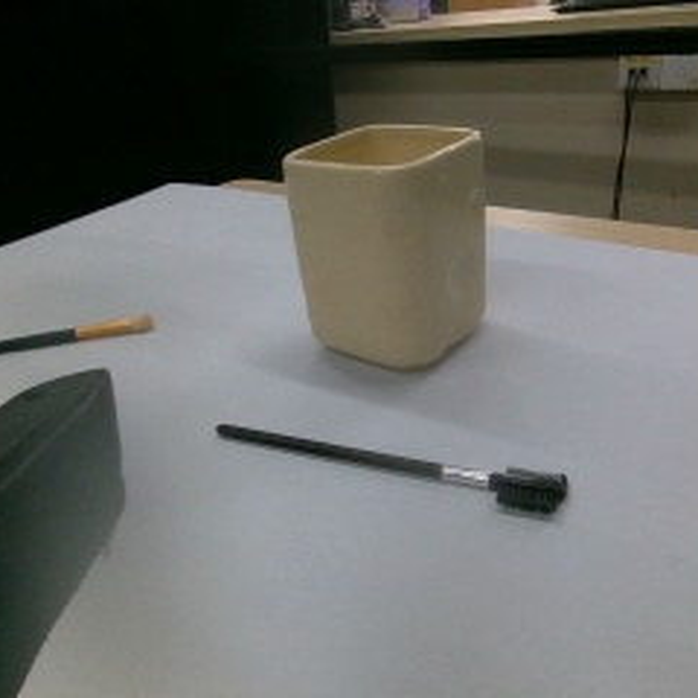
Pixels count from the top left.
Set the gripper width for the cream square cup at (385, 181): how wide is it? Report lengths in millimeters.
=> 97 millimeters.
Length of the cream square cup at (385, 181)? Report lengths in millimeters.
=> 137 millimeters.
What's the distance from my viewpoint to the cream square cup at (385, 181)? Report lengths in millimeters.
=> 278 millimeters.
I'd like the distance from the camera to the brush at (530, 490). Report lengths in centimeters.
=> 24.5 centimeters.
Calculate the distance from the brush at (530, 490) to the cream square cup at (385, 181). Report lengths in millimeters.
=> 143 millimeters.
